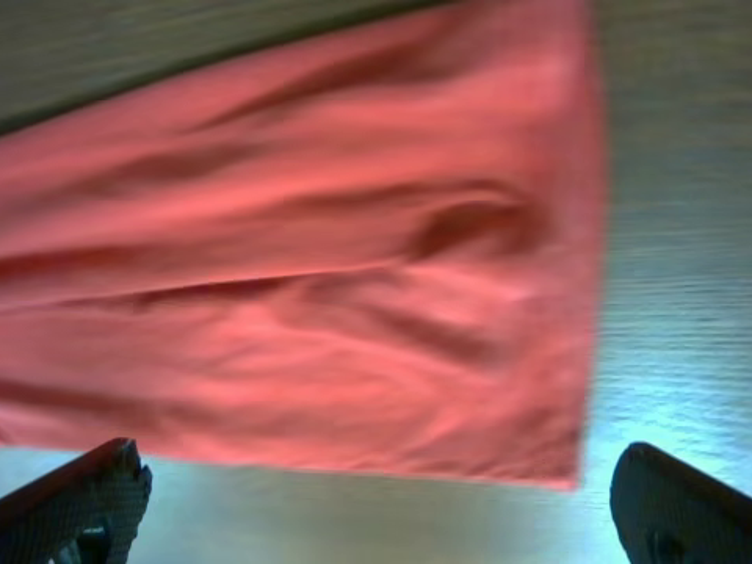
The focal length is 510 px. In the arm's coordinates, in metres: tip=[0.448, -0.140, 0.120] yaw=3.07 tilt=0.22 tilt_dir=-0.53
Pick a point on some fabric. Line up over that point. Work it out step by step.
Fabric: pixel (253, 268)
Spot straight below the gripper: (439, 267)
Gap right in the image ~ -0.084 m
Gap up in the image ~ -0.006 m
Image right, in the arm's axes = (cos(yaw), sin(yaw)) = (cos(3.07), sin(3.07)) = (-0.997, 0.072)
Image up, in the arm's axes = (-sin(yaw), cos(yaw)) = (-0.072, -0.997)
Move = gap right * image right + gap up * image up = -0.084 * (-0.997, 0.072) + (-0.006) * (-0.072, -0.997) = (0.084, 0.000) m
New position = tip + move = (0.448, -0.140) + (0.084, 0.000) = (0.532, -0.140) m
Distance to move = sqrt(0.084**2 + 0.000**2) = 0.084 m
Lined up already (within 0.02 m)? 0.084 >= 0.02, so no
